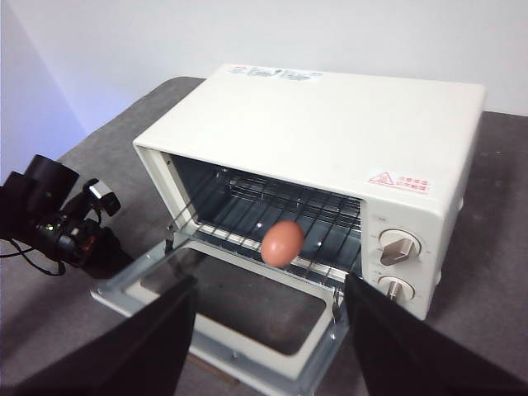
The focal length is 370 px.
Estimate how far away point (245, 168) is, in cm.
37.9
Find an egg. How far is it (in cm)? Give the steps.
Position in the image: (281, 245)
Opposite edges: (271, 264), (292, 222)
Apparent size = √((292 − 271)² + (264 − 222)²) = 47 px
Real size ≈ 5.5 cm
Distance = focal length × real size ÷ apparent size = 370 × 5.5 ÷ 47 = 43.3 cm
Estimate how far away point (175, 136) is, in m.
0.44
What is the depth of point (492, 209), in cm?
53.2
